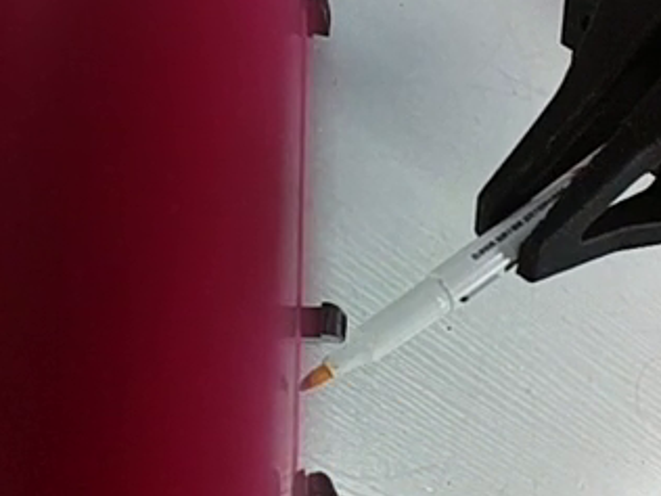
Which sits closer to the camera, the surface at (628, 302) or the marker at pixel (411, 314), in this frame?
marker at pixel (411, 314)
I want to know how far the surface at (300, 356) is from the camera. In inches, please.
12.0
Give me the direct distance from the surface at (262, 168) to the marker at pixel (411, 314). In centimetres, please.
18.2
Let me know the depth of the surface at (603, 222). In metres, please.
0.167
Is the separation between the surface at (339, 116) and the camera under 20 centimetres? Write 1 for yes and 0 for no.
0
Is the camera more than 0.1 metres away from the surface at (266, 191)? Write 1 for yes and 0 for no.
1
